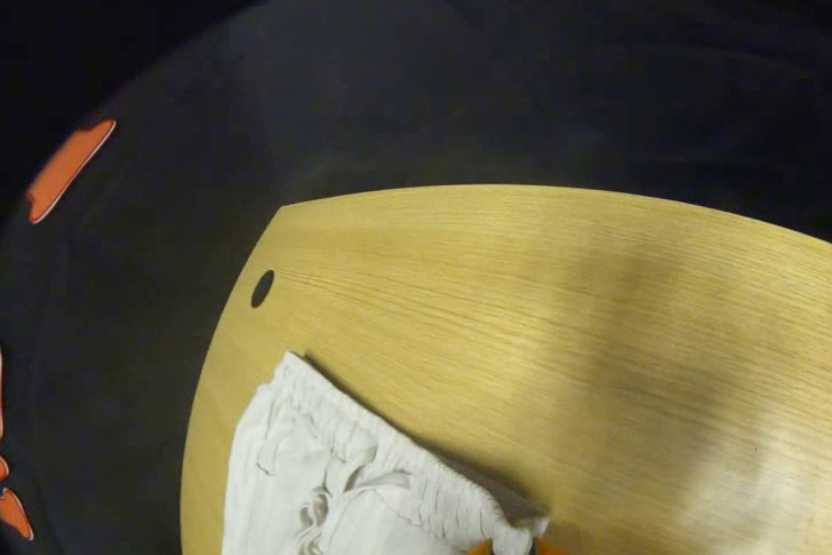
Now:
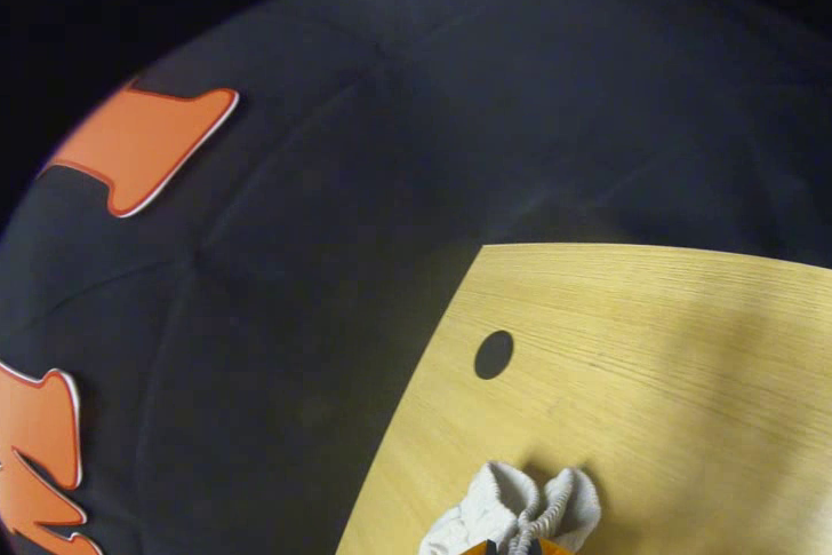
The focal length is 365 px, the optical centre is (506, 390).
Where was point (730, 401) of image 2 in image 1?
[367, 278]
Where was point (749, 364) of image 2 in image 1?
[381, 256]
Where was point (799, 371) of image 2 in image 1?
[405, 253]
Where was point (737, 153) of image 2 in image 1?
[512, 117]
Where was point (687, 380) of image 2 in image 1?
[351, 272]
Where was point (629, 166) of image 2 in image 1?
[409, 137]
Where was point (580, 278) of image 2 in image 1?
[325, 224]
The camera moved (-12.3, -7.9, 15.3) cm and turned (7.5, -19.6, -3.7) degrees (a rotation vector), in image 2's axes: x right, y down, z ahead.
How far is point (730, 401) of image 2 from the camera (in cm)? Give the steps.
In image 1: (367, 278)
Lens distortion: too large to triangulate
Depth ~ 16.0 cm
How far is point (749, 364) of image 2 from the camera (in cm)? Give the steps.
In image 1: (381, 256)
Lens distortion: too large to triangulate
Depth ~ 16.0 cm
